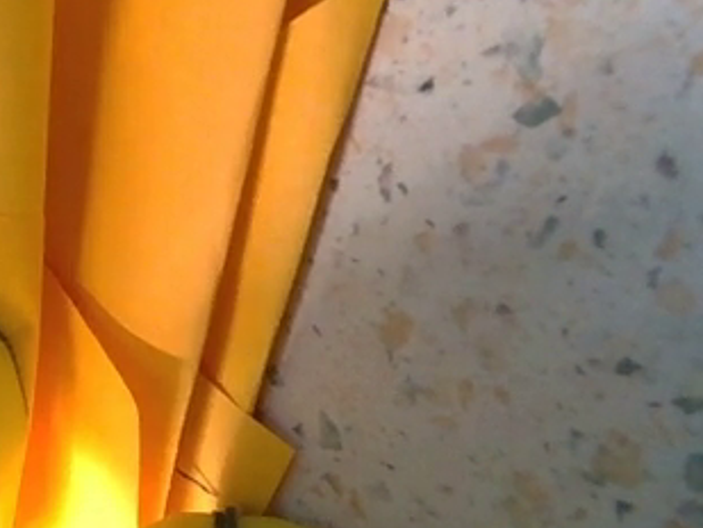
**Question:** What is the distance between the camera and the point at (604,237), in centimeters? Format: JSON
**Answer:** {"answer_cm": 6.6}

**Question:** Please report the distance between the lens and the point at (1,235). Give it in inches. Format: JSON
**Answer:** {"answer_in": 3.0}

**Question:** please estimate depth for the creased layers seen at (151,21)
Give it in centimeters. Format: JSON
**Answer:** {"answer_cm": 7.5}

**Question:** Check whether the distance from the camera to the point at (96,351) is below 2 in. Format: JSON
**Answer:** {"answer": false}

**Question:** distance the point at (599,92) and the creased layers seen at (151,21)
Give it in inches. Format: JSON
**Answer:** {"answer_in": 1.5}

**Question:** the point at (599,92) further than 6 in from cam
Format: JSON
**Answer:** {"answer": false}

